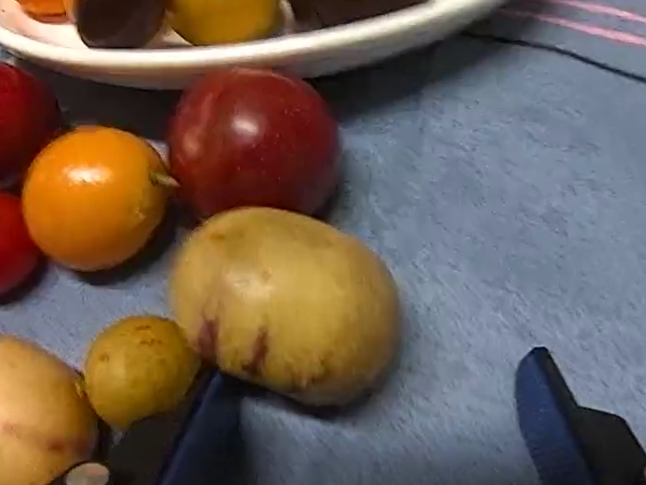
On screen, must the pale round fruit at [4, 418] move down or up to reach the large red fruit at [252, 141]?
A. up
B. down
A. up
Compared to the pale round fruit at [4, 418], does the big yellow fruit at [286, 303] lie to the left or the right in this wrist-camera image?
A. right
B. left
A. right
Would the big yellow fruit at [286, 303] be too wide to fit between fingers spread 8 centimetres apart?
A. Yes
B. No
B. No
